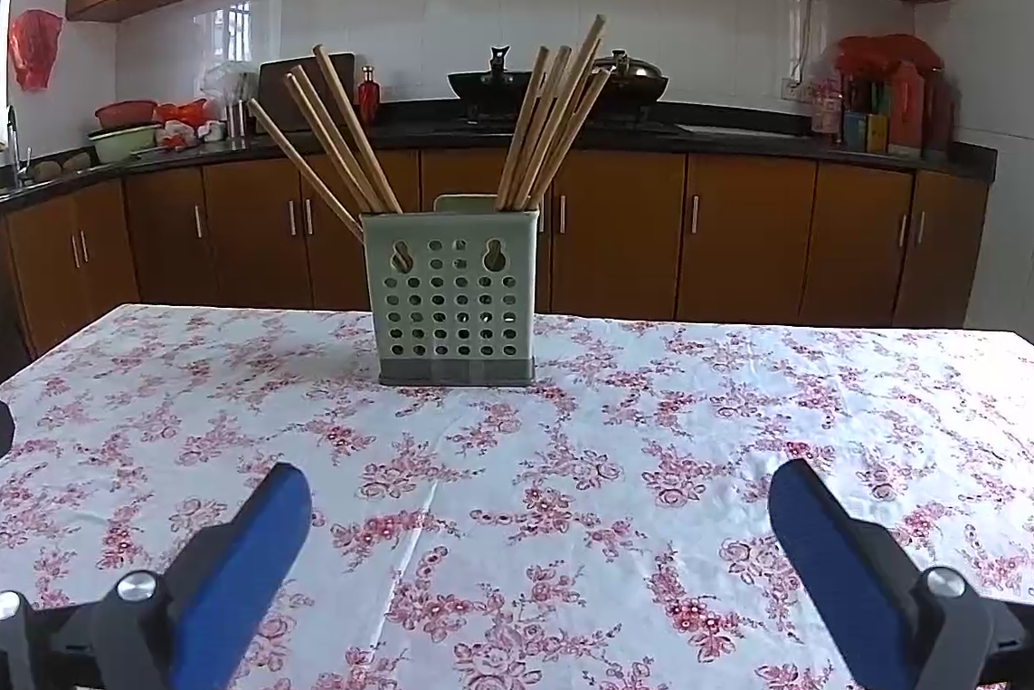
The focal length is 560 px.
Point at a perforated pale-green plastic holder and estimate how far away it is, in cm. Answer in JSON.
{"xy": [450, 273], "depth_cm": 40.5}
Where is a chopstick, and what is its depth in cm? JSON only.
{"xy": [374, 175], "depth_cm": 35.9}
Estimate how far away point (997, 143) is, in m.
1.369
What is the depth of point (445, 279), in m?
0.406
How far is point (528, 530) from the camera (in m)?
0.290
